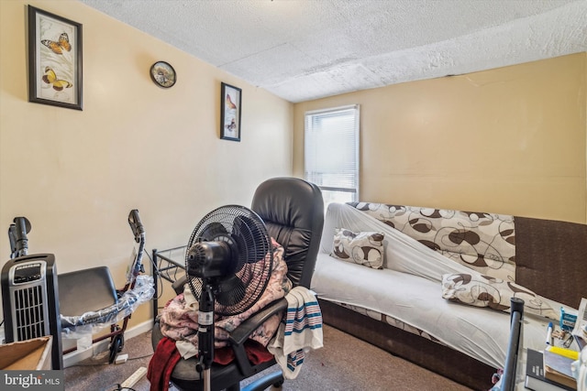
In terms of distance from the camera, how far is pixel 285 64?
92.2 inches

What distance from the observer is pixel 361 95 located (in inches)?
116

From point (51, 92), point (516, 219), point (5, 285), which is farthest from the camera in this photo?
point (516, 219)

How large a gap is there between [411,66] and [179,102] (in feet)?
6.70

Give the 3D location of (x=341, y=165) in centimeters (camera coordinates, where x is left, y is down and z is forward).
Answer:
(-58, -36, 311)

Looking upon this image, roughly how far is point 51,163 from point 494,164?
10.7 feet

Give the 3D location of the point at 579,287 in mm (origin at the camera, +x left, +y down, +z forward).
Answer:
(-1850, 600, 1673)

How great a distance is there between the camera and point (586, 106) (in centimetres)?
187

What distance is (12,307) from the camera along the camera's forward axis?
82 cm

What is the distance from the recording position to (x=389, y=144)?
2.78 meters

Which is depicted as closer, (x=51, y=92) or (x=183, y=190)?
(x=51, y=92)

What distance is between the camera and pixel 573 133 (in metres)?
1.92

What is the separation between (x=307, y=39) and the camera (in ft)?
6.32

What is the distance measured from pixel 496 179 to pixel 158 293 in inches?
118

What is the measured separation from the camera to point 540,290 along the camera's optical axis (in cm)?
180

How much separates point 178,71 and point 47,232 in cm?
147

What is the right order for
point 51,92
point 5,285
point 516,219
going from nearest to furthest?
point 5,285, point 51,92, point 516,219

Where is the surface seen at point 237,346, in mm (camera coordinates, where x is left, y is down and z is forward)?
(220, 589, 1006)

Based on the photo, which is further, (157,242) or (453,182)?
(453,182)

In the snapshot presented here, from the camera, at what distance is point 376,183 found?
2.88 metres

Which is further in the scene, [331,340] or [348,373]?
[331,340]

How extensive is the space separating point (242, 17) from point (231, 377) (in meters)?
1.98

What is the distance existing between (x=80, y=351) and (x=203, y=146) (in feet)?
5.59
